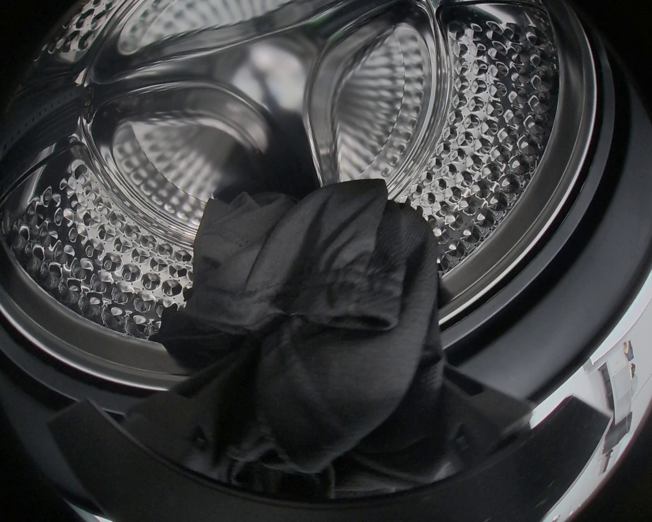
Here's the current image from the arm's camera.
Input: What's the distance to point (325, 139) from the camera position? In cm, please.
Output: 18.2 cm
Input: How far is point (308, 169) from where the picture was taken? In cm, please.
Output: 20.6 cm
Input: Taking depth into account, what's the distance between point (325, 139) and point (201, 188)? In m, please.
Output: 0.181 m
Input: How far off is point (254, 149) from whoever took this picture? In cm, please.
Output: 17.7 cm
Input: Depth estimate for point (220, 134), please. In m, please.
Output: 0.153 m
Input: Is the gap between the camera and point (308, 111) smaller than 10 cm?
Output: No
